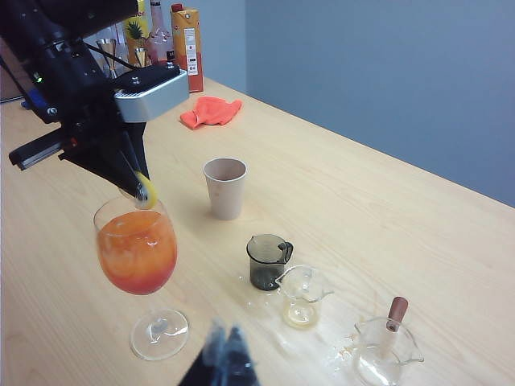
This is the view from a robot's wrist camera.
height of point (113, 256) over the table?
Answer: roughly 17.4 centimetres
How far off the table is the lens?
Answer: roughly 43.0 centimetres
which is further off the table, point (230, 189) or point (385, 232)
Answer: point (230, 189)
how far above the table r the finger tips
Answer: roughly 34.3 centimetres
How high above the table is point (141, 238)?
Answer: roughly 18.4 centimetres
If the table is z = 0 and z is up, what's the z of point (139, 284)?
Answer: roughly 14.1 centimetres
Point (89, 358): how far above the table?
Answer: roughly 0.0 centimetres
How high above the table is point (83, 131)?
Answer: roughly 28.7 centimetres
